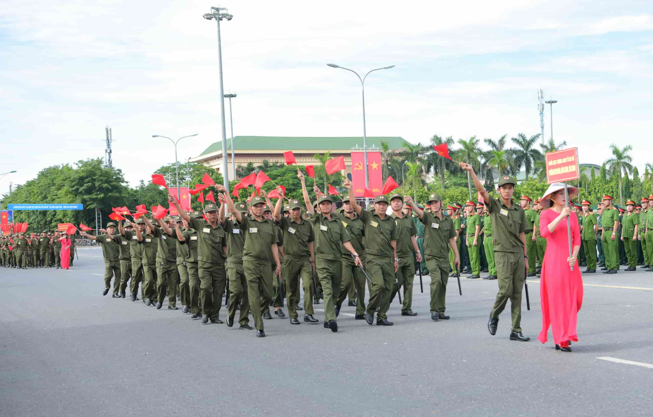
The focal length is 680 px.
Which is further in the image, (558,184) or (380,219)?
(380,219)

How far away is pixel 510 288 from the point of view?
26.0 ft

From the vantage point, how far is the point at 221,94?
3028 centimetres

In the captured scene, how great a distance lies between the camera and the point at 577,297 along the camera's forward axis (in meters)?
7.21

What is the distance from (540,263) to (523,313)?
7984 millimetres

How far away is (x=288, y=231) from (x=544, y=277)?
4.38 meters

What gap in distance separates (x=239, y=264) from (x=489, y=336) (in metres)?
3.69

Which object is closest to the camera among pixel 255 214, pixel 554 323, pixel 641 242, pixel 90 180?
pixel 554 323

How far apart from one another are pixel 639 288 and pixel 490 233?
15.4ft

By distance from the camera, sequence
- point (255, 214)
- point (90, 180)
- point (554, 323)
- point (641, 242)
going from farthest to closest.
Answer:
point (90, 180) > point (641, 242) > point (255, 214) > point (554, 323)

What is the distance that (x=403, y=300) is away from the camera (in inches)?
489

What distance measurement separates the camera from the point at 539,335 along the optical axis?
7582 millimetres

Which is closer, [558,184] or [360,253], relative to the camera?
[558,184]

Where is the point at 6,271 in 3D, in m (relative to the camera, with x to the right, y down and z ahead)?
(-15.30, 3.03, 32.69)

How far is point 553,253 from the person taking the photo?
290 inches

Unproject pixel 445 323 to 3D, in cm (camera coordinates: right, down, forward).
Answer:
(169, 164, 971)

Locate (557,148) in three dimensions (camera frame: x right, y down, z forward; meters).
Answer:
(22.77, -5.92, 67.44)

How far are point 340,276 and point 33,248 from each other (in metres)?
31.3

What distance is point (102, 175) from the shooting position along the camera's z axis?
70812mm

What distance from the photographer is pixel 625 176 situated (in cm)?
6009

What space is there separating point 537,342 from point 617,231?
1098 cm

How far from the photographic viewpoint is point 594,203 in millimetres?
51781

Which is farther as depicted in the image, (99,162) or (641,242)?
(99,162)
